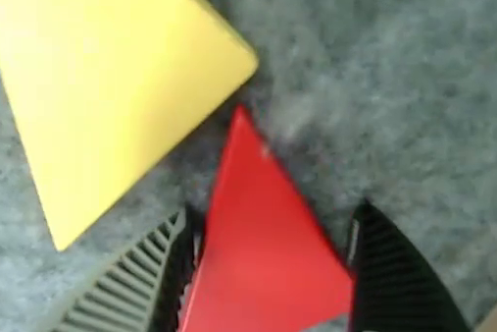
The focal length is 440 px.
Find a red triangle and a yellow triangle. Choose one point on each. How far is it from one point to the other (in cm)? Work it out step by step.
Red triangle: pixel (270, 281), depth ≈ 12.5 cm
Yellow triangle: pixel (117, 59), depth ≈ 8.6 cm
Offset in the image plane ≈ 6.2 cm
Depth offset = 12.5 - 8.6 = 3.9 cm
Distance = sqrt(offset in the image plane^2 + depth offset^2) = sqrt(6.2^2 + 3.9^2) = 7.3 cm
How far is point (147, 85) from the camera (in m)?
0.09
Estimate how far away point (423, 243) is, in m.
0.12
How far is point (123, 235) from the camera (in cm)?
11.7
